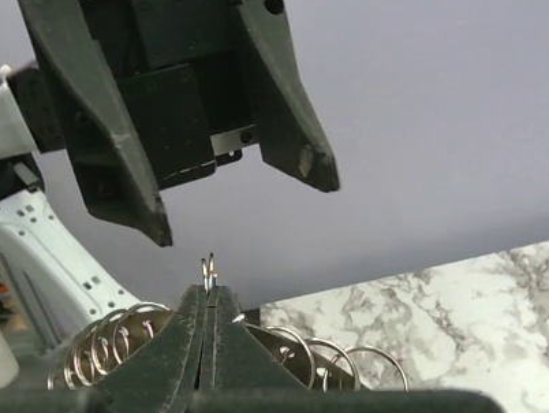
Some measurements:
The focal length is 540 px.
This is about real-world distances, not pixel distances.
The estimated distance from point [331, 90] to point [51, 168] is 15.4 in.
In terms of distance to the camera, between point [447, 248] and point [186, 142] the larger belongs to point [447, 248].
The depth at point [384, 316] is 26.6 in.
